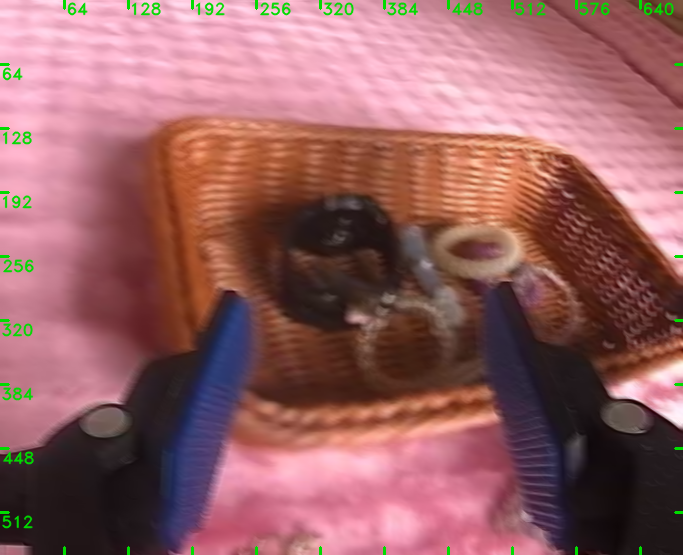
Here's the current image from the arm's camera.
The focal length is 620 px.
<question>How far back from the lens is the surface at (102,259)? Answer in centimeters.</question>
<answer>30.2 centimetres</answer>
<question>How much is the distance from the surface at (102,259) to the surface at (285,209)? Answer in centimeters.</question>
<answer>11.0 centimetres</answer>
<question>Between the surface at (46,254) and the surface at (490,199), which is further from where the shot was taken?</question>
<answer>The surface at (490,199)</answer>
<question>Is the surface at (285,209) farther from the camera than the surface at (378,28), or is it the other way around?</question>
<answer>The surface at (378,28)</answer>
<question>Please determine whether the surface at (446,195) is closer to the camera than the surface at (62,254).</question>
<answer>No</answer>
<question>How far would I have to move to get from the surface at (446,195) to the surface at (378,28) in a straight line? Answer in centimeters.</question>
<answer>33.8 centimetres</answer>
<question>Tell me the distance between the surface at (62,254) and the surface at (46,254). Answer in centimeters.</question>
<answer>0.9 centimetres</answer>
